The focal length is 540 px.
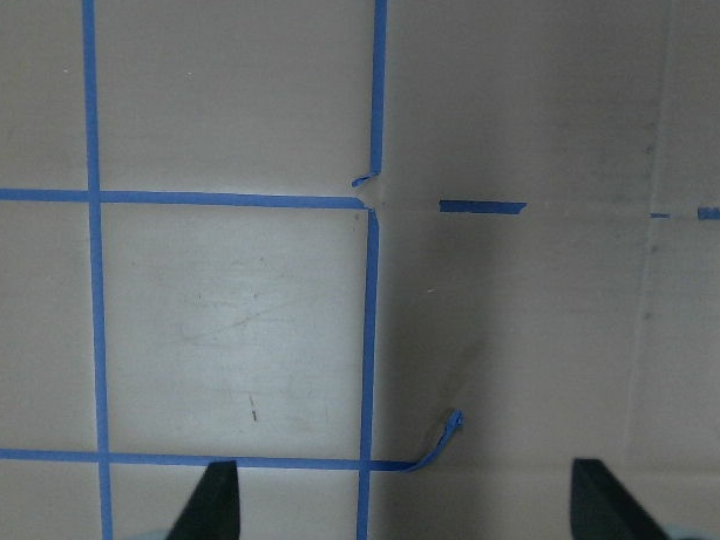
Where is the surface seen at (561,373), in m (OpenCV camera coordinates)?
(0.181, 0.093, 0.487)

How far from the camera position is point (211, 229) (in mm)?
474

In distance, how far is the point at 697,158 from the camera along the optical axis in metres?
0.459

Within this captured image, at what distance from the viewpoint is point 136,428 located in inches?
19.73

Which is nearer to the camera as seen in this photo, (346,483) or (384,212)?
(384,212)

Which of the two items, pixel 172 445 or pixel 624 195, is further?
pixel 172 445

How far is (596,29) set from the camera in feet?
1.463

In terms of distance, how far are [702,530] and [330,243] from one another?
1.459 ft

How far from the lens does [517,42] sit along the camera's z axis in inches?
17.66

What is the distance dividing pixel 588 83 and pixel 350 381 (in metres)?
0.329

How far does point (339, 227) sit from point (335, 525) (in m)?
0.281

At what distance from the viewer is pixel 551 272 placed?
47.5cm

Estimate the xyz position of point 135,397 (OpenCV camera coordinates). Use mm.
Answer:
(-204, 116, 497)

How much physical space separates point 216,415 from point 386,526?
7.52 inches

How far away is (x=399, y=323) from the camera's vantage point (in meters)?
0.484

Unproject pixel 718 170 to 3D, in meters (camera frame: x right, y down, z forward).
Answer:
(0.308, -0.086, 0.460)

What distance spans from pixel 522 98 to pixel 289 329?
28.3 centimetres

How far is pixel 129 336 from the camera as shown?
48.9 cm

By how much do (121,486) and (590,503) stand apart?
0.492m

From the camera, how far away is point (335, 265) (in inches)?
18.78
